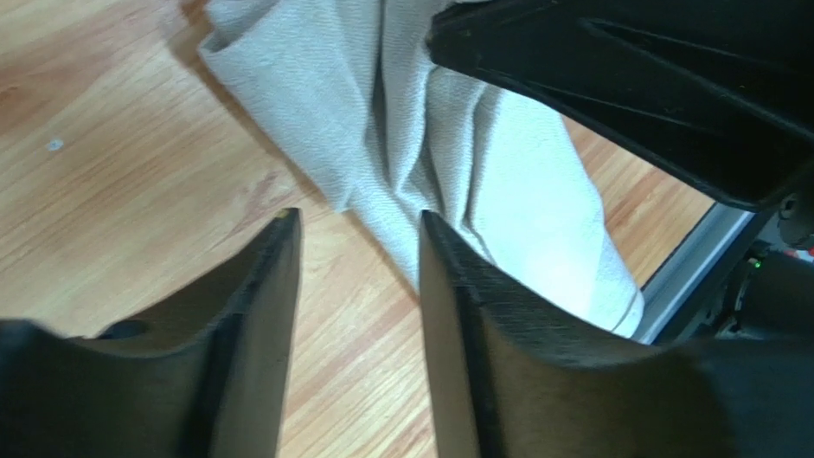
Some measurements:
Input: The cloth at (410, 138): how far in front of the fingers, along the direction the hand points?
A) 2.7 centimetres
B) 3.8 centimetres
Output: B) 3.8 centimetres
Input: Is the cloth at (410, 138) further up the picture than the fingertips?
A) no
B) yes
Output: B) yes
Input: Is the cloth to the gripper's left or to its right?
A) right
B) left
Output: A) right
